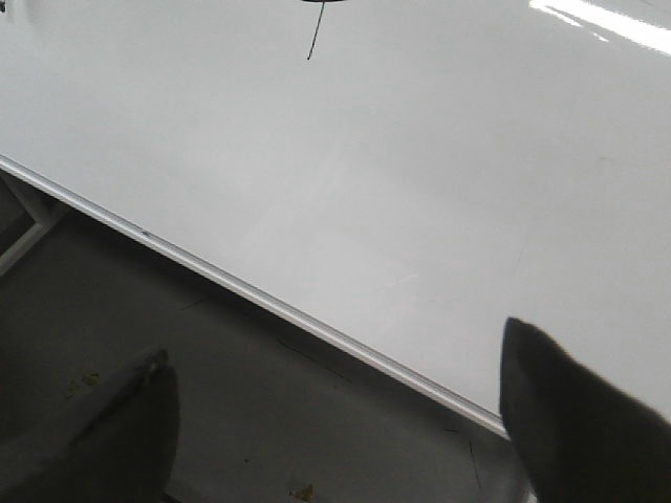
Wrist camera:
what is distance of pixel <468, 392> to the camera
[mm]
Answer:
~471 millimetres
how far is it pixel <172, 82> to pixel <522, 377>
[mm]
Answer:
~447 millimetres
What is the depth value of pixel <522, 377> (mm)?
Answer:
~106 millimetres
